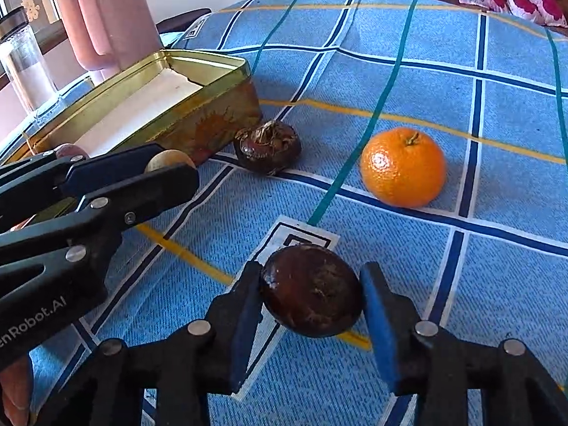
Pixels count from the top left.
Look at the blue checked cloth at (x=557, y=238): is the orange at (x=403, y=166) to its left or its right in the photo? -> left
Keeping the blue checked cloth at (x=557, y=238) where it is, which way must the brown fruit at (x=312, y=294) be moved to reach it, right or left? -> right
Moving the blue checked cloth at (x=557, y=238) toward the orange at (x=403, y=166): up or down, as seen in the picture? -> up
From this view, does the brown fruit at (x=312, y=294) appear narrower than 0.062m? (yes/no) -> yes
